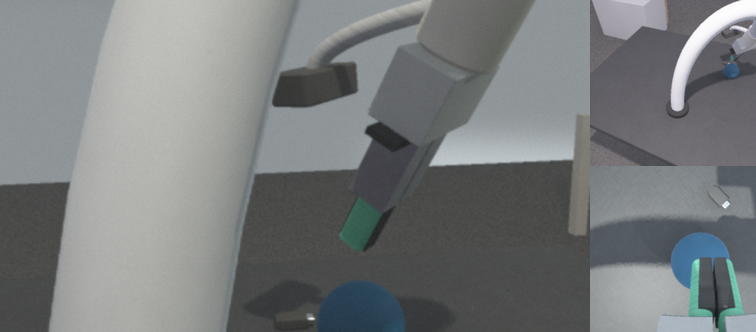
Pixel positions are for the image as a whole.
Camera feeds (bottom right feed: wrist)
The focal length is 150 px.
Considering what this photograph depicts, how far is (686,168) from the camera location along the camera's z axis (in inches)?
7.49

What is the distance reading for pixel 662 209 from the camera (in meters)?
0.200

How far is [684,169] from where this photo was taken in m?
0.191

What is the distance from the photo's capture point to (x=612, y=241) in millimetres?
214

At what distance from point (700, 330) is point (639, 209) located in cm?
18.4

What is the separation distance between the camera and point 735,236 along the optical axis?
0.191 m

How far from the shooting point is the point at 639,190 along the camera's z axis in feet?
0.662

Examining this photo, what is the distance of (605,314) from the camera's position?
23.0 centimetres

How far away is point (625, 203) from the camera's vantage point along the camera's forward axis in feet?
0.677

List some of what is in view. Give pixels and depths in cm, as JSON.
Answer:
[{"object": "ball", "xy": [693, 252], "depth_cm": 13.8}, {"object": "plug", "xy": [718, 196], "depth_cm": 17.8}]

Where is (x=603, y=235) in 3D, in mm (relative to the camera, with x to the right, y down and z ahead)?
(-109, -20, 215)

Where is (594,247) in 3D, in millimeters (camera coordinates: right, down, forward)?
(-127, -1, 220)
